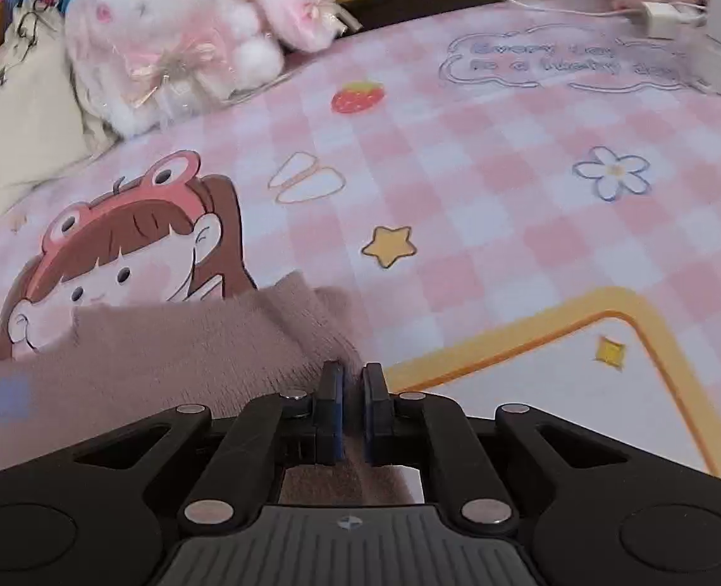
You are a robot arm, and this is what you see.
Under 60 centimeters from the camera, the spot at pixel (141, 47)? yes
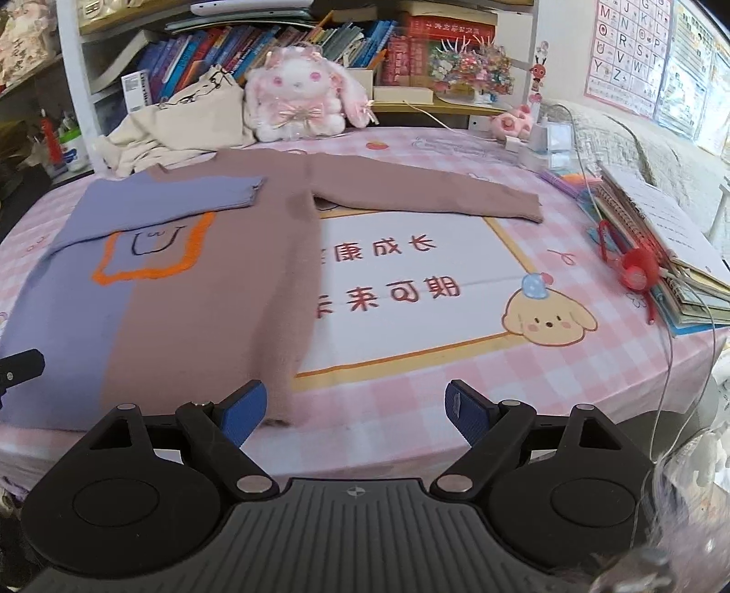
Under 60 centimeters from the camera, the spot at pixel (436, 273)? yes
